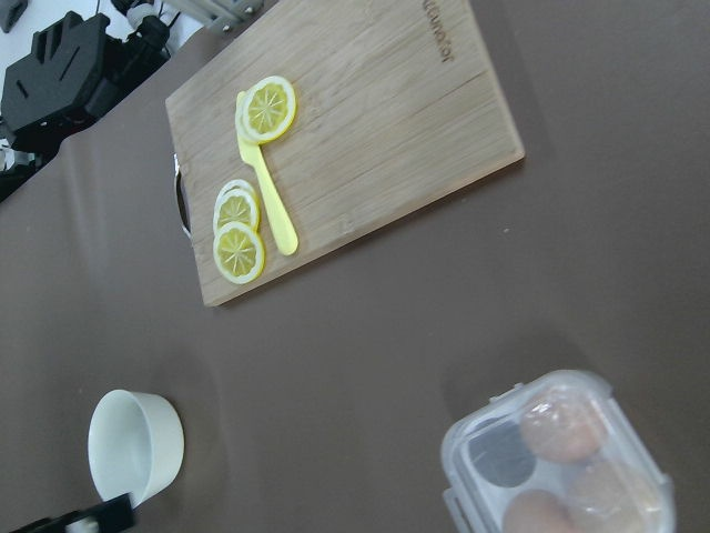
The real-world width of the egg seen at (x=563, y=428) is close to 4.4 centimeters.
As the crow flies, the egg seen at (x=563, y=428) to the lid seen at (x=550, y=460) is 1.9 centimeters.
